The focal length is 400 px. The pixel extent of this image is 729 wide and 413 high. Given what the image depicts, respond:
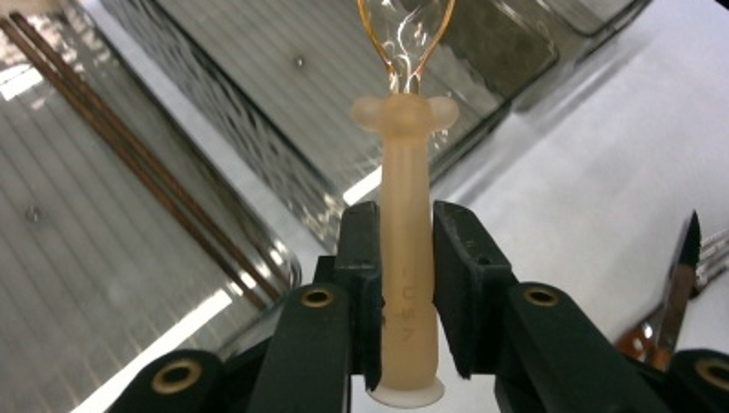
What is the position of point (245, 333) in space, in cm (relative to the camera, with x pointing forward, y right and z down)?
(20.0, -6.0, 6.4)

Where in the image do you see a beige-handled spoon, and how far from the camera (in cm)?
(406,262), 8.3 cm

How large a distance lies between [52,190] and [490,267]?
9.56 inches

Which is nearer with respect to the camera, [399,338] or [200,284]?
[399,338]

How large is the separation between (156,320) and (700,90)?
44.4 centimetres

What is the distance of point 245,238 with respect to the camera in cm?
22.1

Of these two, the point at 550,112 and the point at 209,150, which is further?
the point at 550,112

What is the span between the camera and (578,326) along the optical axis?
0.060 meters

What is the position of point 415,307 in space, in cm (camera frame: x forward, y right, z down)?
(8.3, 1.1, 2.1)

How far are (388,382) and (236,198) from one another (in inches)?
6.74

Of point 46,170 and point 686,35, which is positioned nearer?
point 46,170

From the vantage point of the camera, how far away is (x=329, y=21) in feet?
0.975

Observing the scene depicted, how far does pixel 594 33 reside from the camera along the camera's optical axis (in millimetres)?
226

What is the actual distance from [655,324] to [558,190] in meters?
0.099

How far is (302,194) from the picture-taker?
0.644 feet

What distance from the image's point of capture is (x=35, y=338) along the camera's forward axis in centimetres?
18.9

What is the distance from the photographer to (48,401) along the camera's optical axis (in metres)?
0.180

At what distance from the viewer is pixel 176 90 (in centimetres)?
25.3
